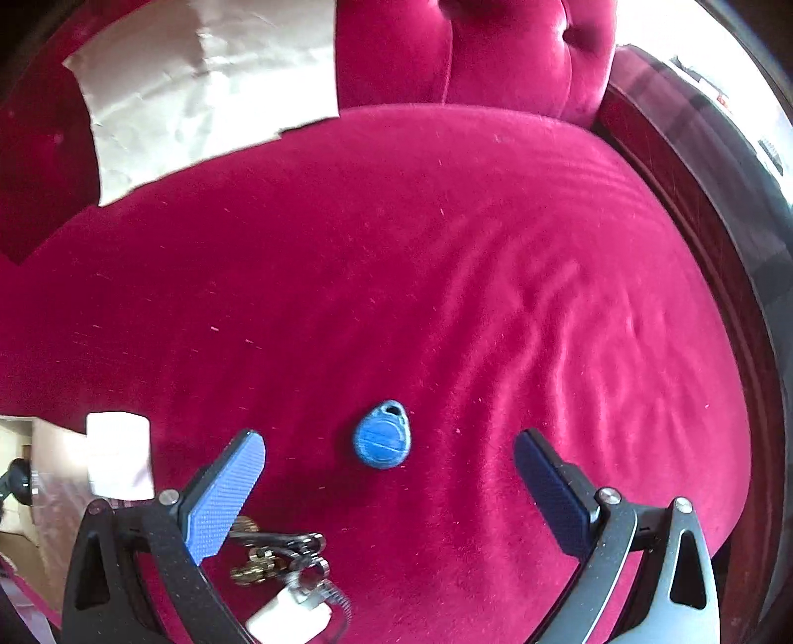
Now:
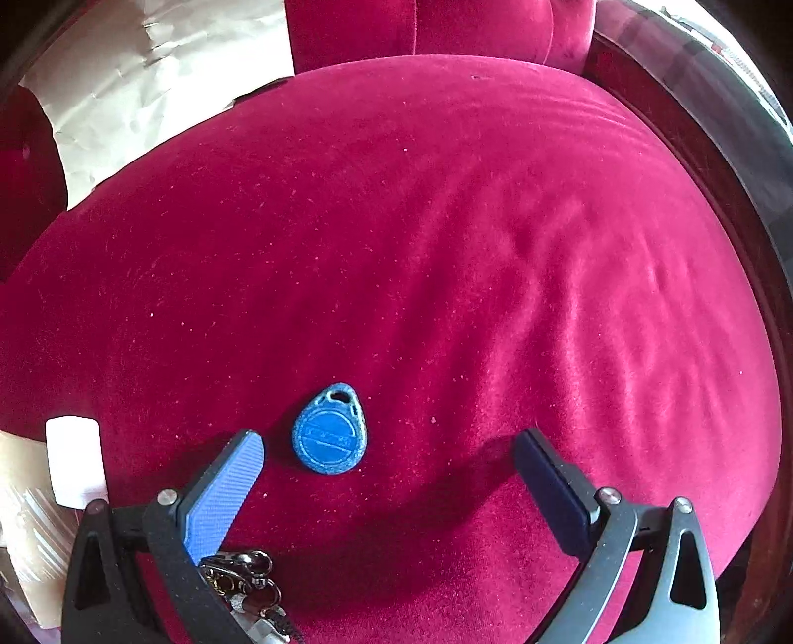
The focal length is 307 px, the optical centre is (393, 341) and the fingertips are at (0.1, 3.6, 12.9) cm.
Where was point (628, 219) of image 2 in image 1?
[615, 278]
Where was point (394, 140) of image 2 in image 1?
[433, 201]
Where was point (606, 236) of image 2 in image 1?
[594, 293]
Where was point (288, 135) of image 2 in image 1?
[338, 180]
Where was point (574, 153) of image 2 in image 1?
[576, 219]
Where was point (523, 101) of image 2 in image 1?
[538, 166]
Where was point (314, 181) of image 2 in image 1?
[367, 231]
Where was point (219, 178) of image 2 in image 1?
[274, 211]
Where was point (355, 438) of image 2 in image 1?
[403, 441]
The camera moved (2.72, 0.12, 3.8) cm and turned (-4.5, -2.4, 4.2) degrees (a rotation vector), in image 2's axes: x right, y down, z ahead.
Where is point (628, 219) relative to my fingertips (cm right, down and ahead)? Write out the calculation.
In image 1: (615, 278)
Lens distortion: too large to triangulate
Depth by eye ≈ 14.4 cm
Right of the camera ≈ 15.4 cm
Down from the camera ≈ -8.0 cm
From the fingertips = (right, down, depth) - fingertips = (15.4, -8.0, 14.4) - (0.1, 3.6, 12.9) = (15.3, -11.6, 1.5) cm
Would closing now pinch that exact spot? no
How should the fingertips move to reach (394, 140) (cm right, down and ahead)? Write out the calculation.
In image 1: (433, 201)
Lens distortion: large, but it mostly cancels out here
Without the rotation = (433, 201) rotated by (4.5, 2.4, -4.2) degrees = (436, 167)
Shift in x = 436 - 394 = 42 px
Pixels from centre = 436 - 393 = 43 px
Depth = (focal length · move right - pixels from centre · move ahead) / shift = (307 · 2.72 - 43 · 3.8) / 42 = (835.04 - 163.4) / 42 = 671.64 / 42 = 16.0 cm
Right of the camera ≈ 0.1 cm
Down from the camera ≈ -12.4 cm
From the fingertips = (right, down, depth) - fingertips = (0.1, -12.4, 16.0) - (0.1, 3.6, 12.9) = (0.0, -16.0, 3.1) cm
Would closing now pinch that exact spot? no
